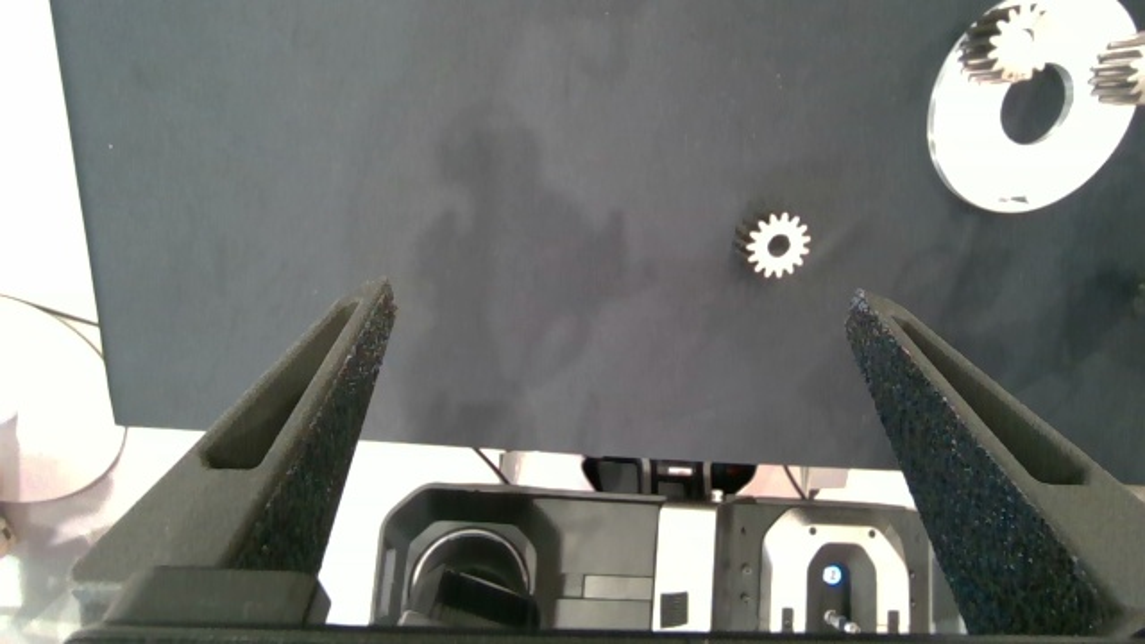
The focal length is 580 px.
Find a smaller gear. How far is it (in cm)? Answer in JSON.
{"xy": [773, 240], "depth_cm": 37.8}
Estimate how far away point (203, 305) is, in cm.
37.1
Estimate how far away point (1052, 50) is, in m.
0.349
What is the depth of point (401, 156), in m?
0.354
